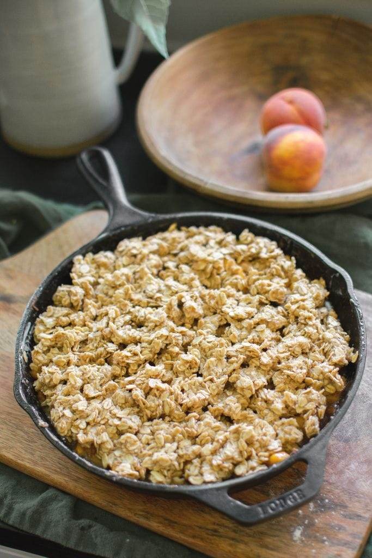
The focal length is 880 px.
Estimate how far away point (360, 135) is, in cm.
98.3
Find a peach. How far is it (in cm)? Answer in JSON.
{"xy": [293, 158], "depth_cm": 88.4}
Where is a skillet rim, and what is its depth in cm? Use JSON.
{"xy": [186, 489], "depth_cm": 61.6}
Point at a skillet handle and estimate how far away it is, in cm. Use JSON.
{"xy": [274, 503], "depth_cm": 61.0}
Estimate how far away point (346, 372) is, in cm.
69.0
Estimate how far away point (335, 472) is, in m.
0.691
